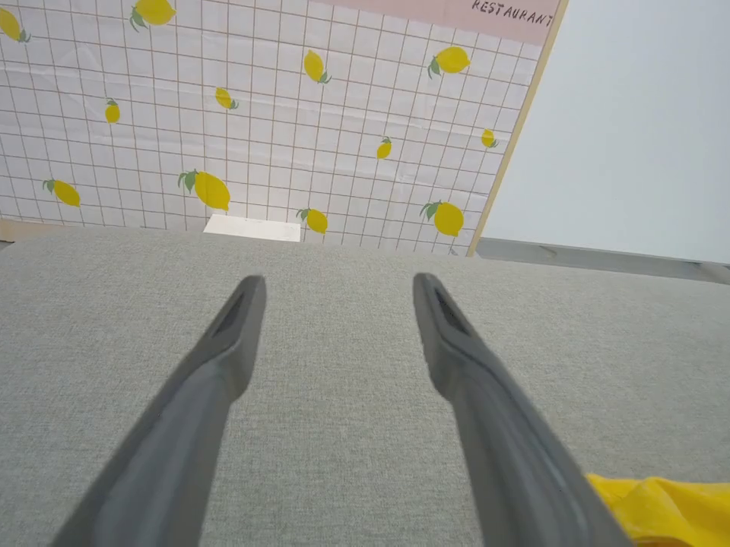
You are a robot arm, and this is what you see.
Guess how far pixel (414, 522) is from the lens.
Roughly 0.186 m

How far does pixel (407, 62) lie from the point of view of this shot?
Roughly 0.762 m

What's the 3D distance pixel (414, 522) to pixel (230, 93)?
Roughly 0.806 m

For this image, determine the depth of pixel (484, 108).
Roughly 0.836 m

